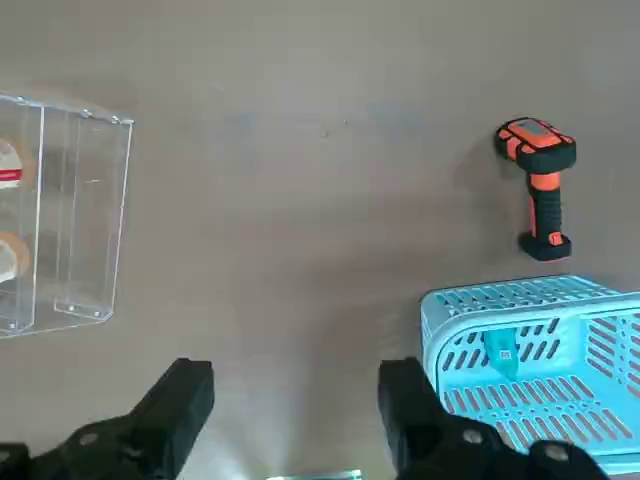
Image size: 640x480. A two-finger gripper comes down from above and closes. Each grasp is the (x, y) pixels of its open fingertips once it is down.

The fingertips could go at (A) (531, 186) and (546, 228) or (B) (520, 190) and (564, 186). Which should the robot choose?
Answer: B

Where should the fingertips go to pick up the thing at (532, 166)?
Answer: [[515, 195], [562, 185]]

